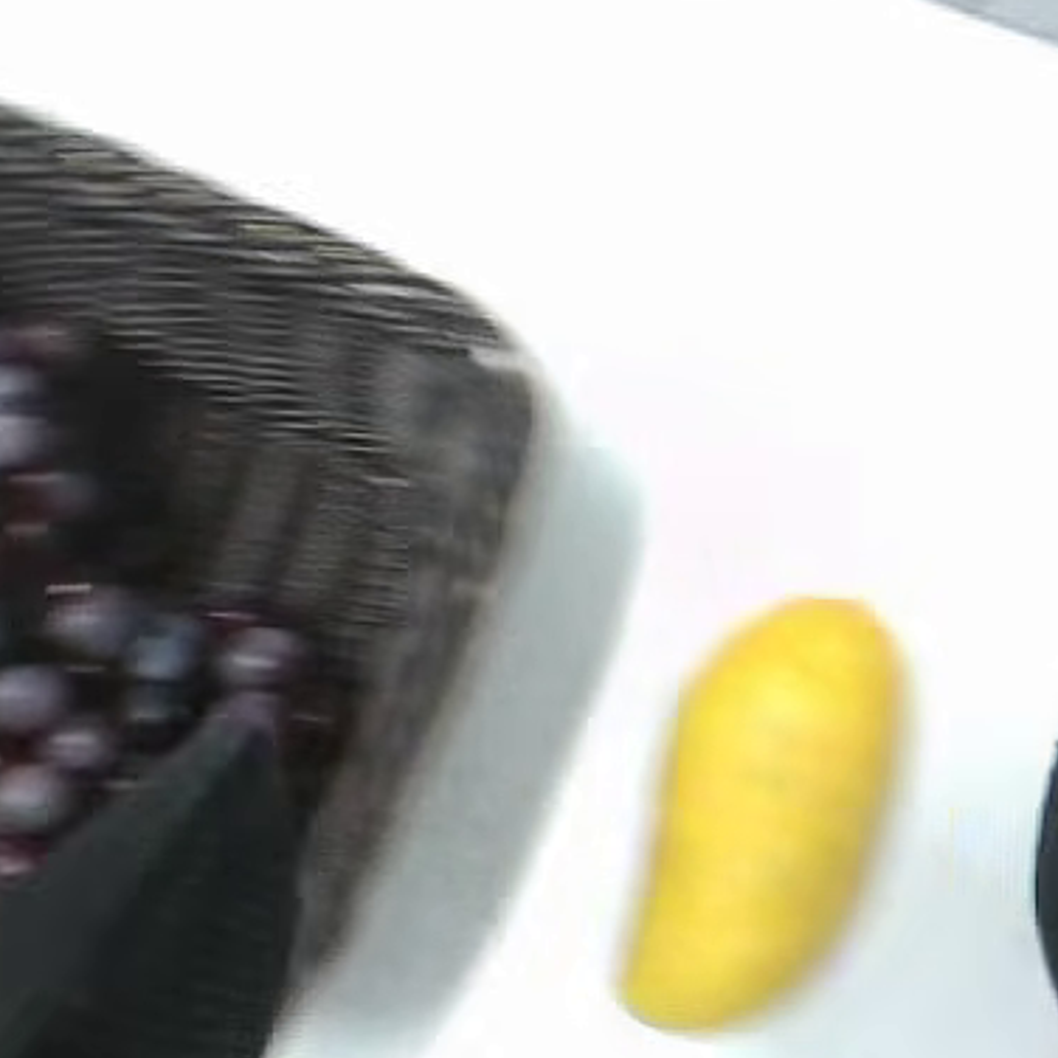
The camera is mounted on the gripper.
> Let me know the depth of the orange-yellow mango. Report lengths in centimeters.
34.4 centimetres
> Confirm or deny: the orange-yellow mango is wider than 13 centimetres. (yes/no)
No
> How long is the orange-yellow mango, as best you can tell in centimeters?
11.2 centimetres
